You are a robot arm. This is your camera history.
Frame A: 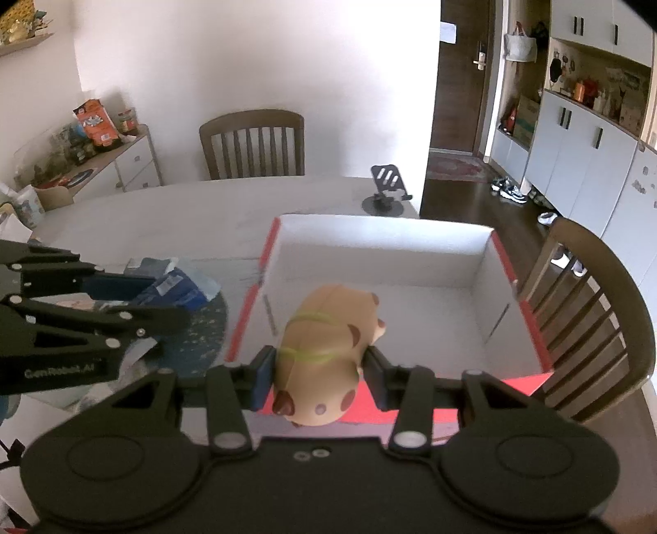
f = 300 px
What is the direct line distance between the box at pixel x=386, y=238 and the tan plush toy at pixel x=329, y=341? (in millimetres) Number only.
263

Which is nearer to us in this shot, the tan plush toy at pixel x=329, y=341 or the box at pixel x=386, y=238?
tan plush toy

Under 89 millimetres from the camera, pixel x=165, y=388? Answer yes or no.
yes

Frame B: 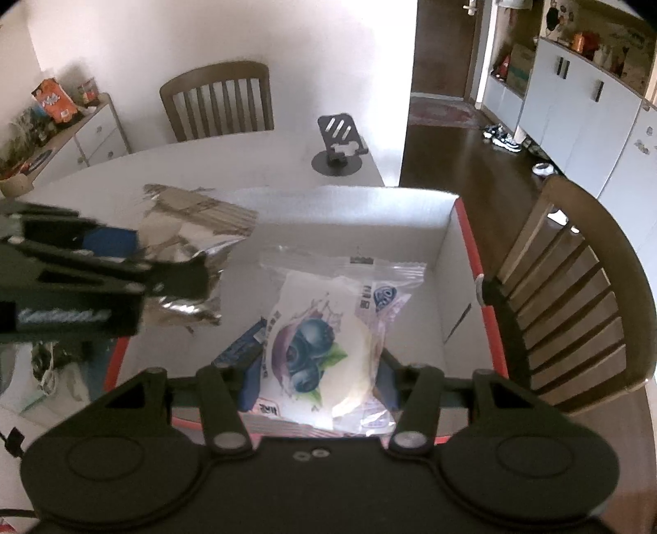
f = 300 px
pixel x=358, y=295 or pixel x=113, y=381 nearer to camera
pixel x=358, y=295

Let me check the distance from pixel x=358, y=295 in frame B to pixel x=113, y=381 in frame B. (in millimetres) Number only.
185

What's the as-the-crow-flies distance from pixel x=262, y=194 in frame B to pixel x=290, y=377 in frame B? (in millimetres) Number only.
205

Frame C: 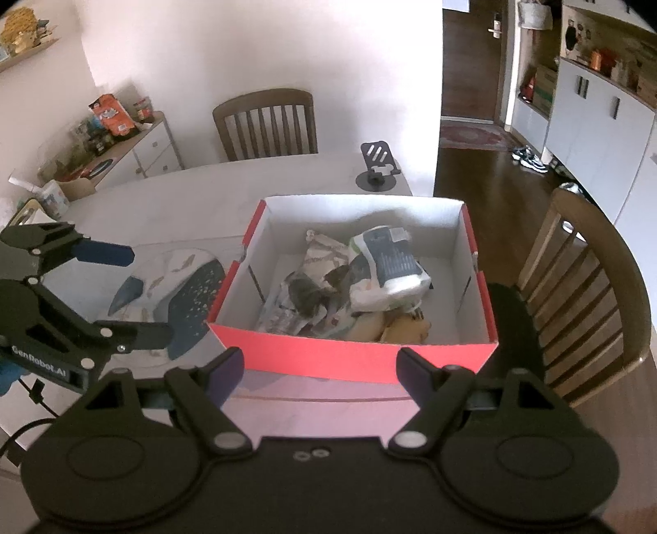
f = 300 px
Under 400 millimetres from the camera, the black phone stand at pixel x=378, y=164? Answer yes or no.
no

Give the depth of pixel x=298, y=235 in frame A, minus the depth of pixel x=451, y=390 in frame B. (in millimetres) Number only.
284

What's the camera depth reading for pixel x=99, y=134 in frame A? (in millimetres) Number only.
1023

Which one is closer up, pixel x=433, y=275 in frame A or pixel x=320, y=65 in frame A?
pixel x=433, y=275 in frame A

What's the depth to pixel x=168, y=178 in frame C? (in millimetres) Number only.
734

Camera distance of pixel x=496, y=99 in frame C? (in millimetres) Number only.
2323

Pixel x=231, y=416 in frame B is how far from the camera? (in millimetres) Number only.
66

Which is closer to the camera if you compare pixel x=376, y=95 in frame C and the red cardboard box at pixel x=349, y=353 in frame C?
red cardboard box at pixel x=349, y=353 in frame C

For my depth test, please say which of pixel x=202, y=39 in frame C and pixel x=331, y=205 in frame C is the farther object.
pixel x=202, y=39 in frame C

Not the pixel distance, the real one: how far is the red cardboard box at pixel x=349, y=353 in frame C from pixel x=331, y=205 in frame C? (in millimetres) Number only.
204

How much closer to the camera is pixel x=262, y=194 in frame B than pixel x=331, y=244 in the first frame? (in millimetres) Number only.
94

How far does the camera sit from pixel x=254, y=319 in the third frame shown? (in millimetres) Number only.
377

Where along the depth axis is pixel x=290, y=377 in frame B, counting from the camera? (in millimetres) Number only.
115

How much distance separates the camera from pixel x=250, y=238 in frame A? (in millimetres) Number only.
458

